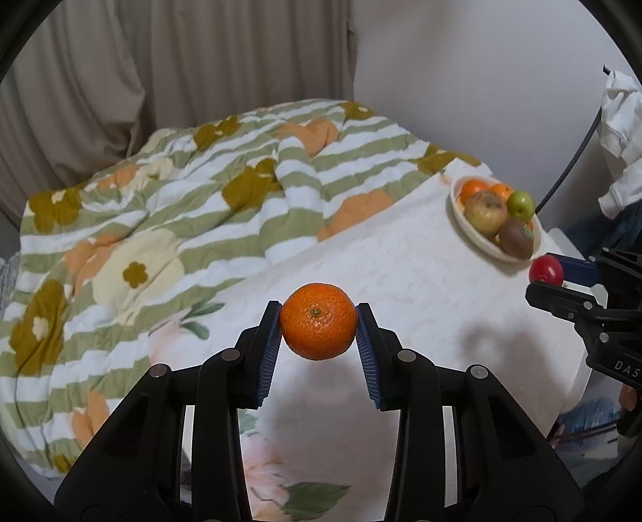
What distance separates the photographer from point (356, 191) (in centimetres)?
65.4

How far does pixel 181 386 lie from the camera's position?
2.52 inches

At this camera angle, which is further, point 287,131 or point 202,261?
point 287,131

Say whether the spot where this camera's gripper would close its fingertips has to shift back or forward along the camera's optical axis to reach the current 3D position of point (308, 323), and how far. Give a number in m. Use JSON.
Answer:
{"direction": "back", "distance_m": 0.034}

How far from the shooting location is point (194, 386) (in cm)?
6.6

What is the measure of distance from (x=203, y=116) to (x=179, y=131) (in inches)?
9.58

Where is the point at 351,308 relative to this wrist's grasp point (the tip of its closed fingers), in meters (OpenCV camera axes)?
(0.014, -0.007, -0.024)

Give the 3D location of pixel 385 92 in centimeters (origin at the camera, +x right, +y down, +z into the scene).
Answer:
(33.9, -78.3, 106.1)

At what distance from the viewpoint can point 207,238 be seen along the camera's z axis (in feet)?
1.85

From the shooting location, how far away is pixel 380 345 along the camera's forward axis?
85 mm

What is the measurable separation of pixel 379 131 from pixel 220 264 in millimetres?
768

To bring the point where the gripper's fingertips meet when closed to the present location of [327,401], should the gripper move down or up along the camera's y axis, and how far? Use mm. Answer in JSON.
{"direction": "down", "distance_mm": 118}

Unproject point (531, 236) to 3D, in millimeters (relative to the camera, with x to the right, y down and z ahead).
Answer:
(287, -12, 244)

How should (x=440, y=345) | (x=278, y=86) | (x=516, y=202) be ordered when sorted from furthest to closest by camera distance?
(x=278, y=86) → (x=516, y=202) → (x=440, y=345)

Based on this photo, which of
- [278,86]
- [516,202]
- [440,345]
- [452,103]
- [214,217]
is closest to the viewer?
[440,345]

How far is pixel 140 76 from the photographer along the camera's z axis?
66.2 cm

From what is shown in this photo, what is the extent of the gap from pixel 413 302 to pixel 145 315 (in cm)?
53.3

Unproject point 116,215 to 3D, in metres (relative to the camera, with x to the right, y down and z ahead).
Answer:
(-0.630, -0.092, 0.573)

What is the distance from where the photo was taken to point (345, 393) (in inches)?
8.38

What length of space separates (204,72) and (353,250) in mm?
1171

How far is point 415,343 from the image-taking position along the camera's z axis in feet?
0.80

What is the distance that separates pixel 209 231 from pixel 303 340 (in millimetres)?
561

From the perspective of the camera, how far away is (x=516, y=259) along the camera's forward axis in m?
0.27

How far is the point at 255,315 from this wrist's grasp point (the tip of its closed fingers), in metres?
0.16

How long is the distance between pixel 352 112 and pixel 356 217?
699mm

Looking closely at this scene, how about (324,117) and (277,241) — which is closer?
(277,241)

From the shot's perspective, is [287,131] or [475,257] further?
[287,131]
